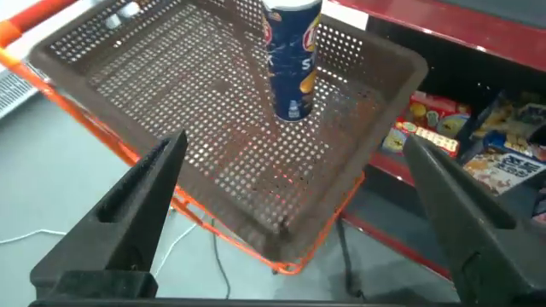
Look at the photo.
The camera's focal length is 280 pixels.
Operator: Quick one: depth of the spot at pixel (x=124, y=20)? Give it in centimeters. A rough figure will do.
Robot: Looks like 52 centimeters.
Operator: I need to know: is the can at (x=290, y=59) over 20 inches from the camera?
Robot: No.
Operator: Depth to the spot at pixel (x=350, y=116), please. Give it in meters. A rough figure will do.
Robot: Somewhere near 0.45 meters.
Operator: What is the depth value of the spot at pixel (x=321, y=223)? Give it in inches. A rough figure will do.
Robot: It's roughly 12 inches from the lens.
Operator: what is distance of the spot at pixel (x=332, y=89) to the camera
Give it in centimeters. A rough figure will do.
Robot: I'd say 47 centimeters.
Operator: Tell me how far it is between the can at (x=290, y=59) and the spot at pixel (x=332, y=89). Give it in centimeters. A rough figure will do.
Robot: approx 17 centimeters
